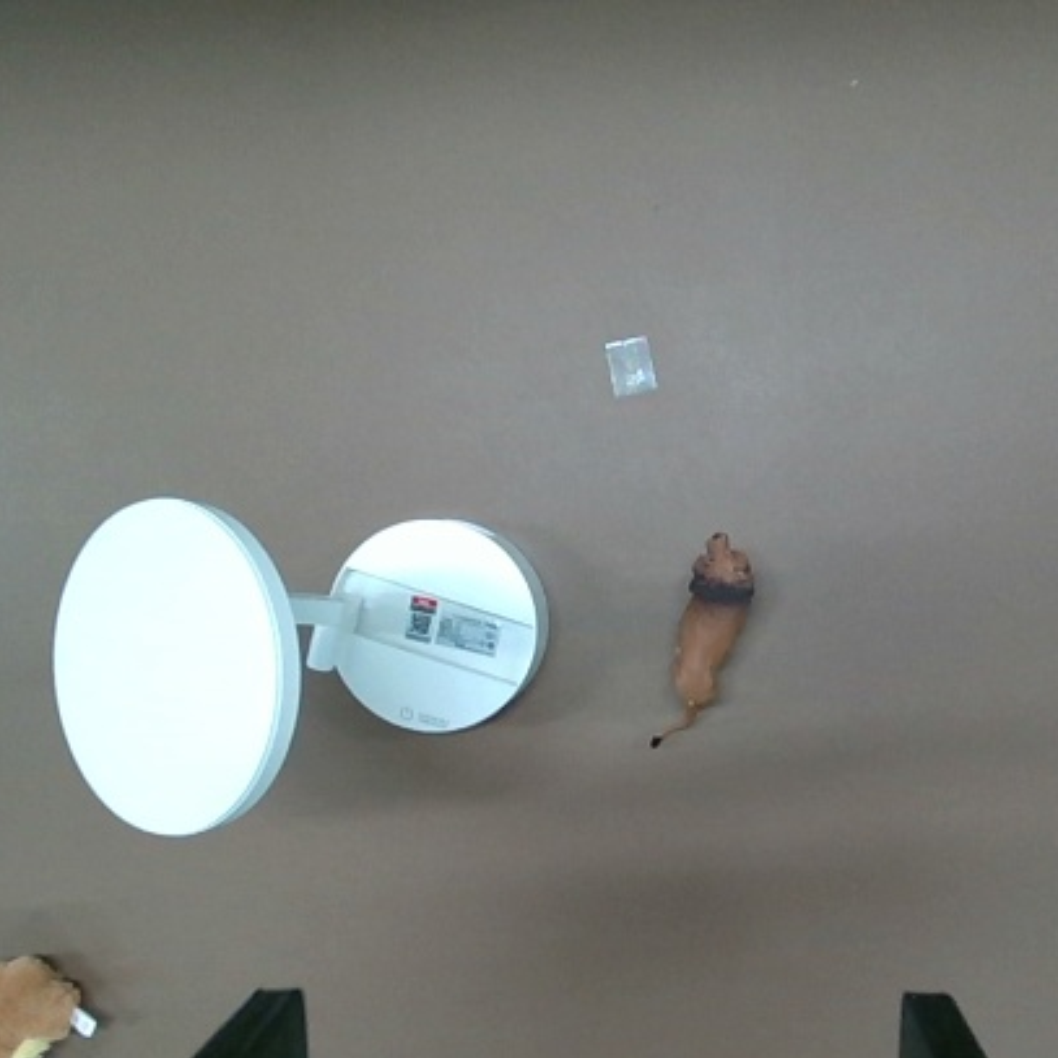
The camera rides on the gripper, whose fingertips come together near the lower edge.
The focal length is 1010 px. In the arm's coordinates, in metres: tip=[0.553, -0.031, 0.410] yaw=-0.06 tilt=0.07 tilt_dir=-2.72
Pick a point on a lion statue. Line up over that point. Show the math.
Lion statue: pixel (713, 632)
Spot straight below the gripper: (695, 667)
Error right in the picture ~ 0.010 m
Error up in the picture ~ 0.020 m
Picture right, in the arm's axes = (cos(yaw), sin(yaw)) = (cos(-0.06), sin(-0.06)) = (0.998, -0.060)
Picture up, in the arm's axes = (-sin(yaw), cos(yaw)) = (0.060, 0.998)
Move = error right * picture right + error up * picture up = 0.010 * (0.998, -0.060) + 0.020 * (0.060, 0.998) = (0.011, 0.019) m
New position = tip + move = (0.553, -0.031) + (0.011, 0.019) = (0.564, -0.012) m
Distance to move = sqrt(0.011**2 + 0.019**2) = 0.022 m
Already lined up (within 0.02 m)? 0.022 >= 0.02, so no
